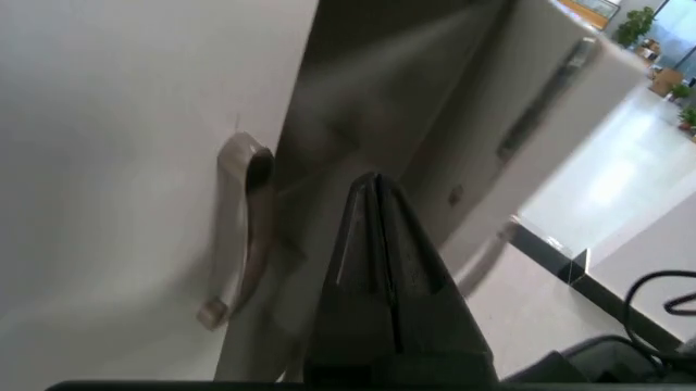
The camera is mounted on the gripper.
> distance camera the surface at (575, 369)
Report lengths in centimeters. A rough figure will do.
28 cm.
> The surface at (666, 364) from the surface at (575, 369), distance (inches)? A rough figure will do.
3 in.
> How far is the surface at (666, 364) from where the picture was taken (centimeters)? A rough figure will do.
28 cm.
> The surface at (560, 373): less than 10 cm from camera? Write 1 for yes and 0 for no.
0
